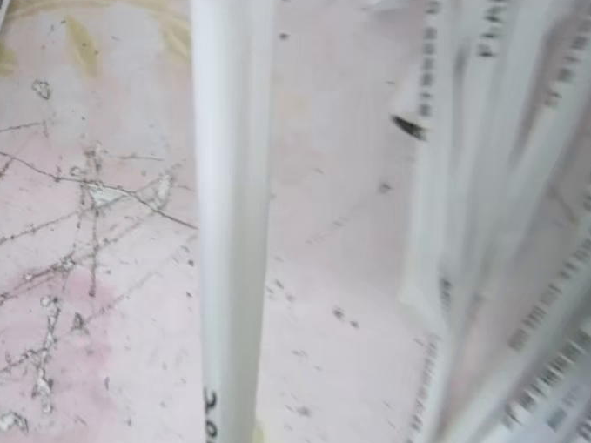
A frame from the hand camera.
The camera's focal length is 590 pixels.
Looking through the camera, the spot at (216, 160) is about 87 millimeters away.
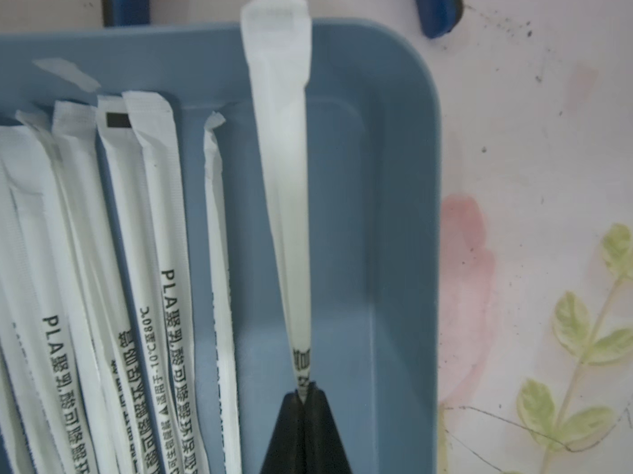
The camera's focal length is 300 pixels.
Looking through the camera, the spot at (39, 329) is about 115 millimeters away.
